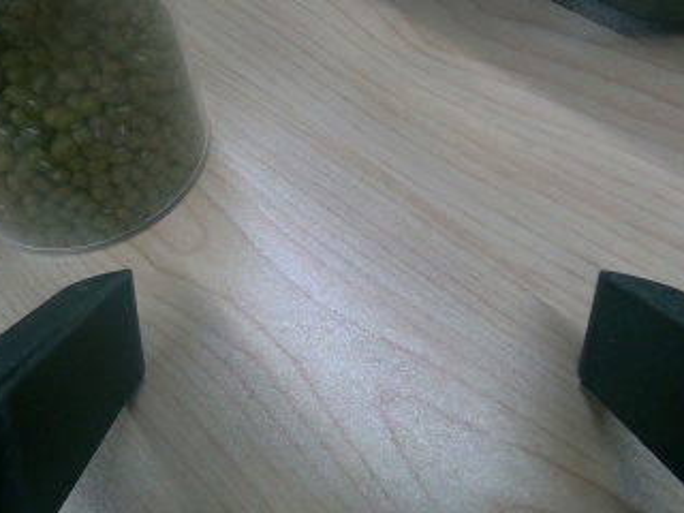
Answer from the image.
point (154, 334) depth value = 13 cm
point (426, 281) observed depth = 14 cm
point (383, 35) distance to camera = 19 cm
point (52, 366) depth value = 7 cm
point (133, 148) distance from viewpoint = 13 cm
